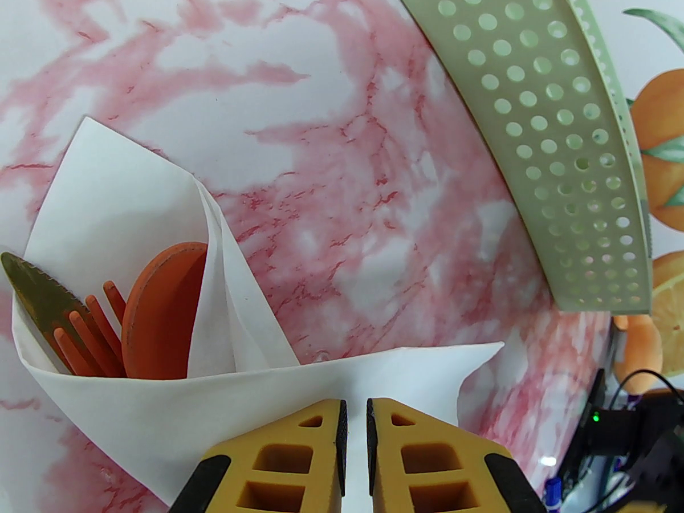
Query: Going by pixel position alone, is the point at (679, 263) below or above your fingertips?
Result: above
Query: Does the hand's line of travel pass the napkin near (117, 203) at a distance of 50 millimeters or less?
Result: no
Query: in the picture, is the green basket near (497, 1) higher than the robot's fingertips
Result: yes
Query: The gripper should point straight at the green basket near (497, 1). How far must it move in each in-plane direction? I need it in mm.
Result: right by 76 millimeters, then up by 107 millimeters
